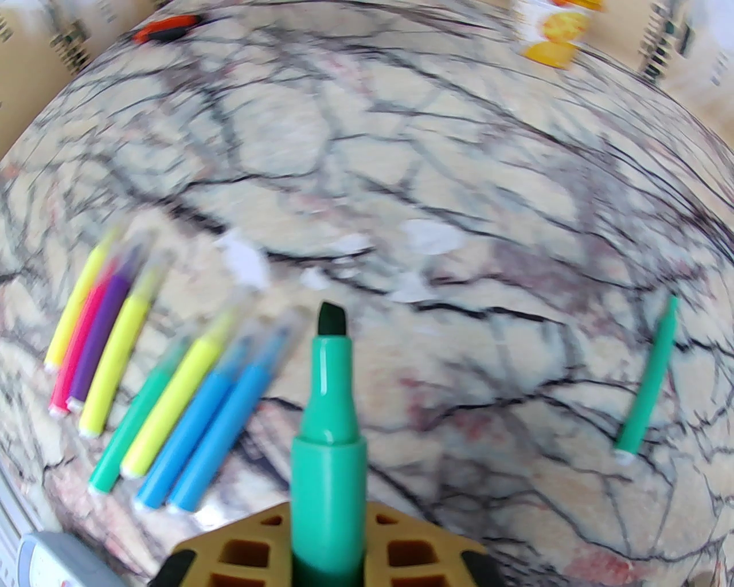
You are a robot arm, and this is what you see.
Input: Making a two-panel strip of the blue plastic marker @ x=268, y=359 and the green pen @ x=105, y=473 arranged as they are in the photo, which panel goes on the right, the green pen @ x=105, y=473 or the blue plastic marker @ x=268, y=359?
A: the blue plastic marker
B: the green pen
Output: A
Input: Counting pixel columns from the left edge, does the green pen @ x=105, y=473 come after the middle column?
A: no
B: yes
Output: A
